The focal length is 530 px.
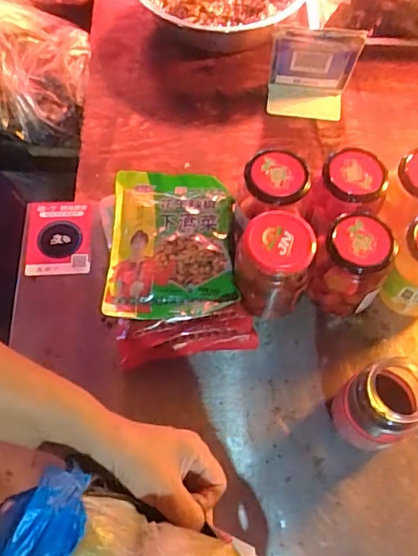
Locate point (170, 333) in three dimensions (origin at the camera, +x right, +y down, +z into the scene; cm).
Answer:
(-4.1, 6.0, 57.5)

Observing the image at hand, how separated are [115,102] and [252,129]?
0.707 ft

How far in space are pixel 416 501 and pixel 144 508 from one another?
1.000 feet

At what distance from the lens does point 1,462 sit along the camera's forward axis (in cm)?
54.6

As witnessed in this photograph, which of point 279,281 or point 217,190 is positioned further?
point 217,190

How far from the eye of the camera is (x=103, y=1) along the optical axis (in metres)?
0.933

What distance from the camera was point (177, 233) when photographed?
598 mm

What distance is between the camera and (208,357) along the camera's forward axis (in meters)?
0.596

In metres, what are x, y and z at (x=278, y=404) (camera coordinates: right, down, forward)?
(0.076, 0.140, 0.577)

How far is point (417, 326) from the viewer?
2.040 feet

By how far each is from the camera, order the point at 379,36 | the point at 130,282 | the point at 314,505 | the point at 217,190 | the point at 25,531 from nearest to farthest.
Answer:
the point at 25,531 < the point at 314,505 < the point at 130,282 < the point at 217,190 < the point at 379,36

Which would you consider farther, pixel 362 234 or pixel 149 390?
pixel 149 390

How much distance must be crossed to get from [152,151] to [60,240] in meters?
0.200

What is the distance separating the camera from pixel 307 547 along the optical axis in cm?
50.7

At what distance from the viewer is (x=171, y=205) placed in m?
0.630

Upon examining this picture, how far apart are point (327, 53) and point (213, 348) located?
42.8 cm

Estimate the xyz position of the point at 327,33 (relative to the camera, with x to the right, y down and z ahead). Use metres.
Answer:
(0.152, -0.312, 0.685)

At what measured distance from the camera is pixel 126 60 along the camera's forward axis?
33.98 inches

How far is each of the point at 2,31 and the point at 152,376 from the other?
571mm

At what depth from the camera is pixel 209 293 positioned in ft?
1.867

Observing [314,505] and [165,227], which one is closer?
[314,505]

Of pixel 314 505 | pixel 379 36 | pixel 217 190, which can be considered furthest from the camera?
pixel 379 36

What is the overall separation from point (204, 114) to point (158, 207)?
26.2 cm
